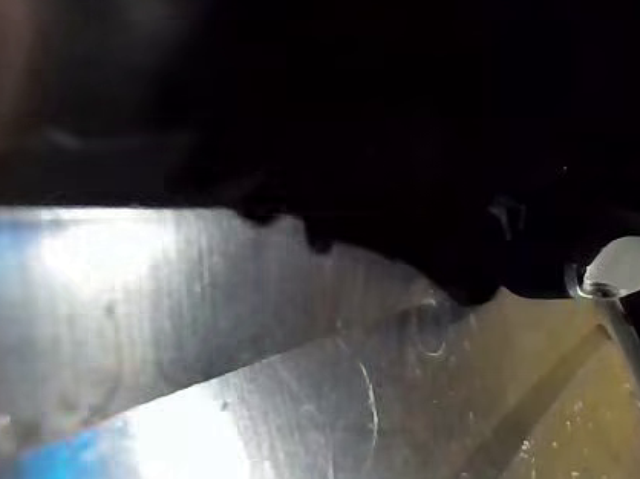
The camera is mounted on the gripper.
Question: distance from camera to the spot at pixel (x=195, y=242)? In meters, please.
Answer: Depth: 0.062 meters.

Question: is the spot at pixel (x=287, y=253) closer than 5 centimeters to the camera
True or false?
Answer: False

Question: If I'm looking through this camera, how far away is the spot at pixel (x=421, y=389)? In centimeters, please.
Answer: Estimated at 8.0 centimeters.

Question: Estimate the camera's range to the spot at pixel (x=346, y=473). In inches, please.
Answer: The camera is 2.6 inches from the spot at pixel (x=346, y=473).

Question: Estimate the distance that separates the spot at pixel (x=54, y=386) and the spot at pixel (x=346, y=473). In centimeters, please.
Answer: Estimated: 3.9 centimeters.

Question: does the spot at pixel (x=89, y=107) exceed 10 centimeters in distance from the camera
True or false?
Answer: False

